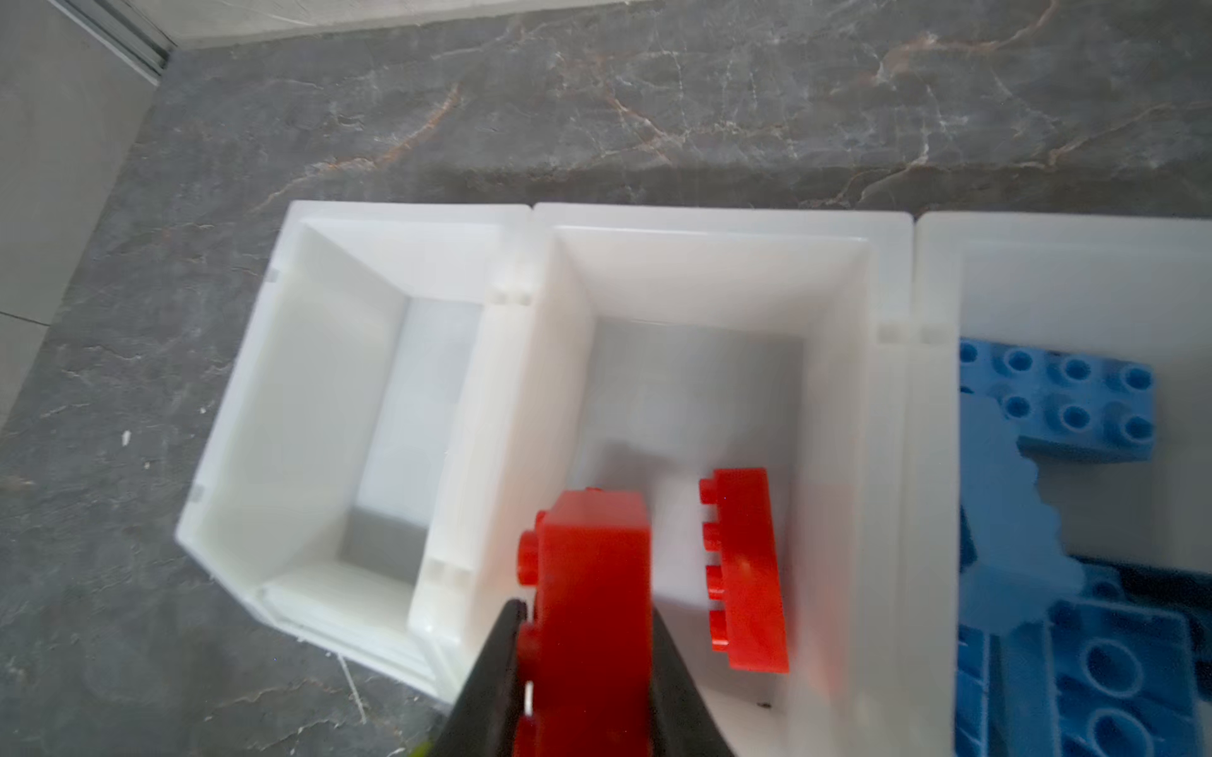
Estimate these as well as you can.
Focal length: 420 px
The real width of the red brick seen at (747, 569) is roughly 26 millimetres.
The estimated depth of the red brick seen at (747, 569) from the camera is 150 millimetres.
